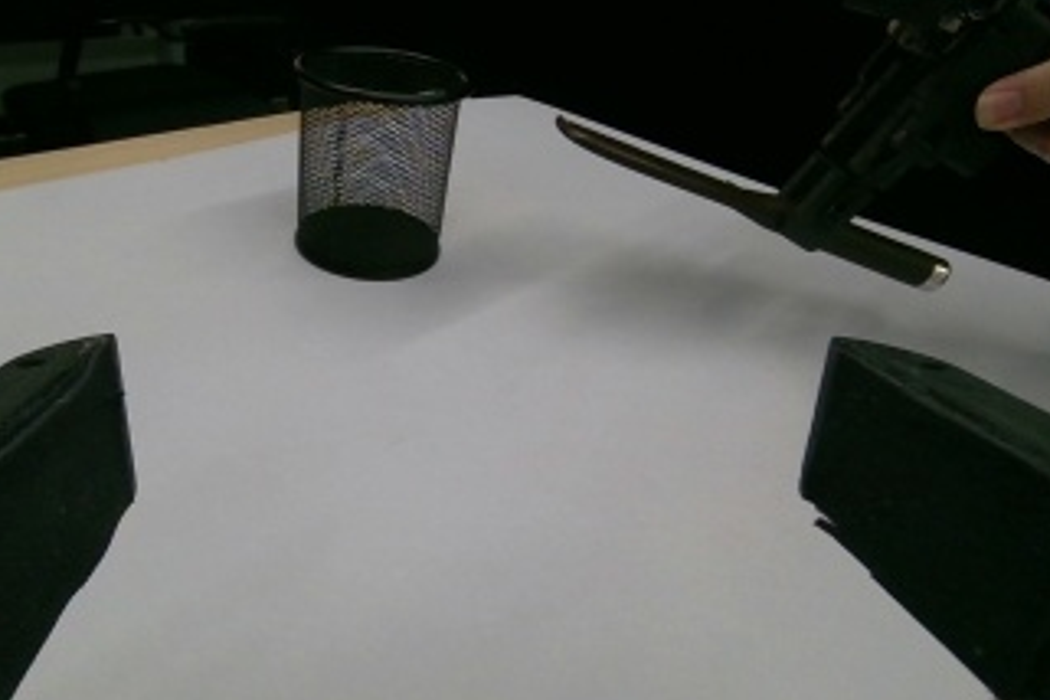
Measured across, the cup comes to 7.5 cm.
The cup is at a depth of 34.9 cm.
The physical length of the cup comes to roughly 12.5 cm.
